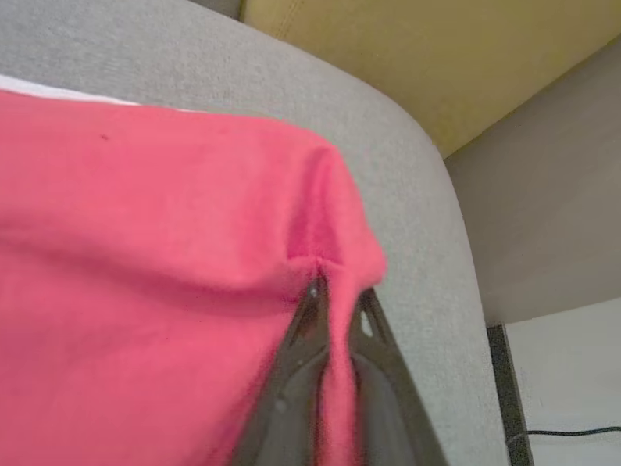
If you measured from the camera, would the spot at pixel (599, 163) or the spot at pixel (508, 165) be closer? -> It looks like the spot at pixel (599, 163) is nearer.
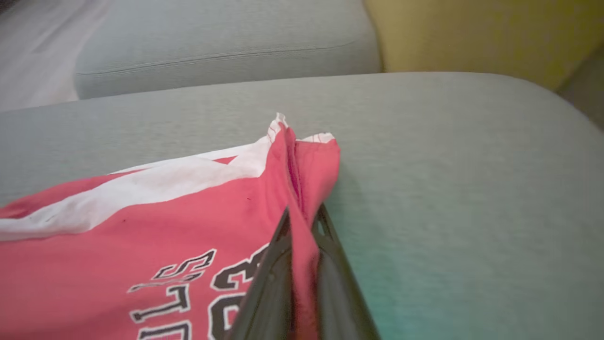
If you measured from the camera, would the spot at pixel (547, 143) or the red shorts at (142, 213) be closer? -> It looks like the red shorts at (142, 213) is nearer.
